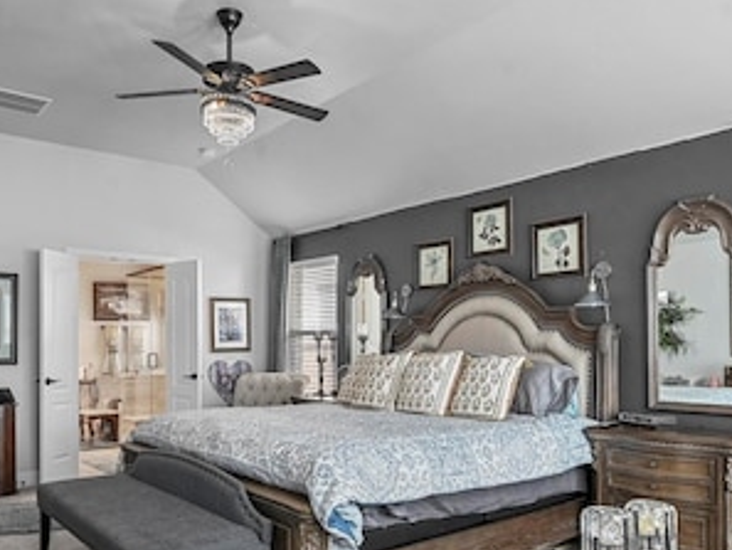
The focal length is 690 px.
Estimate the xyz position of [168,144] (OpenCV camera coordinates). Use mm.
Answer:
(-1783, -1143, 6314)

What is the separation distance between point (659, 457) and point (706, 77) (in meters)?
2.03

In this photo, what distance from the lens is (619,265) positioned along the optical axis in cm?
458

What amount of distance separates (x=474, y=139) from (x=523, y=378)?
68.6 inches

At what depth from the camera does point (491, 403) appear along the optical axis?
13.6 feet

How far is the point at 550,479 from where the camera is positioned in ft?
12.7

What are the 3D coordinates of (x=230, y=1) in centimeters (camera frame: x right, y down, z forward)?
(-71, -139, 374)

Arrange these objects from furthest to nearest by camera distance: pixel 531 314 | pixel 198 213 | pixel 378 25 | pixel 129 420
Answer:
1. pixel 129 420
2. pixel 198 213
3. pixel 531 314
4. pixel 378 25

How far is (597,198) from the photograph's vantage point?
4.76 meters

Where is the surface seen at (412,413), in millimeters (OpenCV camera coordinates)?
(300, 912, 4437)

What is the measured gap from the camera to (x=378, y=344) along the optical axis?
6.24 metres

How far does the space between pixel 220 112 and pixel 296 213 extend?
3439mm

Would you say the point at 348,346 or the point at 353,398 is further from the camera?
the point at 348,346

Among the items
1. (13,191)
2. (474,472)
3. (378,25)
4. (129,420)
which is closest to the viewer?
(474,472)

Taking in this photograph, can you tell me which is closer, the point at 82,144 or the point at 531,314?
the point at 531,314

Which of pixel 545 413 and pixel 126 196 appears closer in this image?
pixel 545 413

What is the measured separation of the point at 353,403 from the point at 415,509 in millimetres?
1835

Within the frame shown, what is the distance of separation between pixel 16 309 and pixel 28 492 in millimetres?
1590

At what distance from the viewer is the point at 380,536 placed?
3011 millimetres

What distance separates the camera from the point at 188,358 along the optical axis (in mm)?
6732

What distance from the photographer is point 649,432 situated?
12.7ft

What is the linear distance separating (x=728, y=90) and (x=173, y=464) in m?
3.52

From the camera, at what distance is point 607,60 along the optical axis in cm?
399
